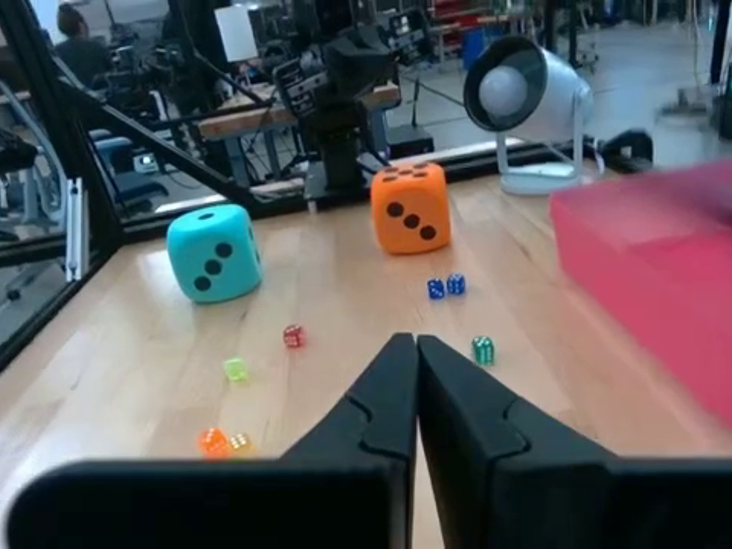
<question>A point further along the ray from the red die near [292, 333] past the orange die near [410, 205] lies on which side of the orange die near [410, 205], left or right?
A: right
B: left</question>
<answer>A</answer>
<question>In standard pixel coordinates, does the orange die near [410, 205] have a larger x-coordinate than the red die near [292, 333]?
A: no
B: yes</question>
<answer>B</answer>
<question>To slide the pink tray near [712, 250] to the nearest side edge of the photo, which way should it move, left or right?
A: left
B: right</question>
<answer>B</answer>
